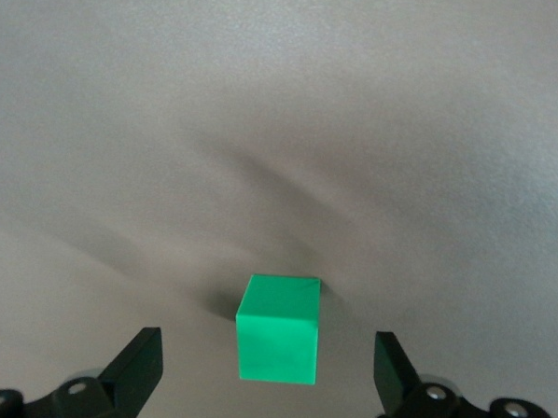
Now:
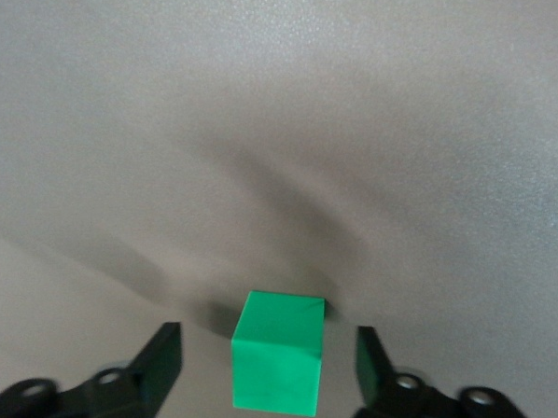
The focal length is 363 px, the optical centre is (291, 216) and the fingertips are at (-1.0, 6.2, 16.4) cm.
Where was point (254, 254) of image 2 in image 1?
[254, 240]
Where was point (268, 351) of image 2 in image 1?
[269, 326]
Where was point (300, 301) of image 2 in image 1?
[298, 282]
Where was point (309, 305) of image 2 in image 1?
[306, 285]
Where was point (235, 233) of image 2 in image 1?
[236, 221]
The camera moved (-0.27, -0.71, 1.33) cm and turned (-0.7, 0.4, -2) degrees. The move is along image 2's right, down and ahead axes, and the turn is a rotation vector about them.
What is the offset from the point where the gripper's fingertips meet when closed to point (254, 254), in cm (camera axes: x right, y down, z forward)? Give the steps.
Match in image 1: (254, 240)
Lens distortion: small
With the camera's turn undone = (254, 240) rotated by (0.7, -0.4, 2) degrees = (251, 234)
Parallax in y = 234 − 254 = -20 px
Pixels from centre = 234 − 216 = 18 px
Depth = (focal length × move down − pixels from centre × move ahead) ÷ parallax = (363 × (-0.71) − 18 × 1.33) ÷ (-20) = (-257.73 − 23.94) ÷ (-20) = -281.67 ÷ (-20) = 14.1 cm
Right of the camera = (x − centre x) × depth ÷ focal length = (254 − 291) × 14.1 ÷ 363 = -1.4 cm
Down from the camera = (y − centre y) × depth ÷ focal length = (254 − 216) × 14.1 ÷ 363 = 1.5 cm
From the fingertips = (right, down, depth) − fingertips = (-1.4, 1.5, 14.1) − (-1.0, 6.2, 16.4) = (-0.4, -4.7, -2.3) cm
Between the fingers? no
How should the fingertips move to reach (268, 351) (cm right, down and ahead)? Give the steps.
Match in image 1: (269, 326)
Lens distortion: small
With the camera's turn undone = (269, 326) rotated by (0.7, -0.4, 2) degrees = (263, 320)
Parallax in y = 320 − 351 = -31 px
Pixels from centre = 320 − 216 = 104 px
Depth = (focal length × move down − pixels from centre × move ahead) ÷ parallax = (363 × (-0.71) − 104 × 1.33) ÷ (-31) = (-257.73 − 138.32) ÷ (-31) = -396.05 ÷ (-31) = 12.8 cm
Right of the camera = (x − centre x) × depth ÷ focal length = (268 − 291) × 12.8 ÷ 363 = -0.8 cm
Down from the camera = (y − centre y) × depth ÷ focal length = (351 − 216) × 12.8 ÷ 363 = 4.8 cm
From the fingertips = (right, down, depth) − fingertips = (-0.8, 4.8, 12.8) − (-1.0, 6.2, 16.4) = (0.2, -1.4, -3.6) cm
Between the fingers? maybe
